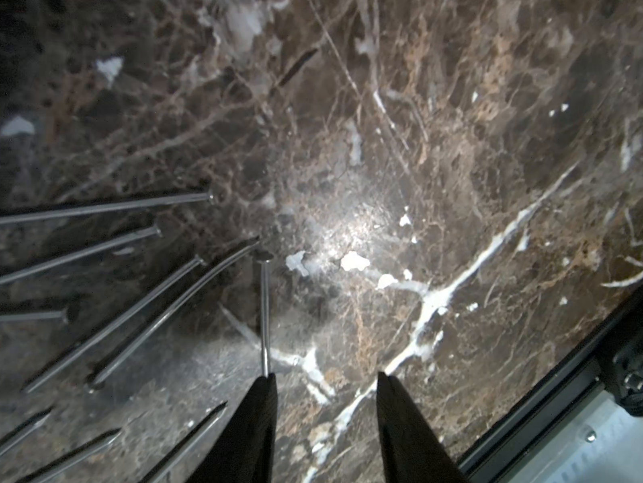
From the wrist camera, does the nail located at [197, 260] show up left or right of the gripper?
Left.
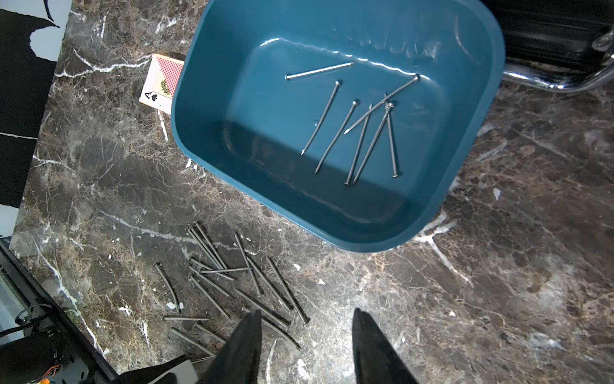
From the wrist camera, does the nail located at [337, 83] show up left or right of the gripper?
Right.
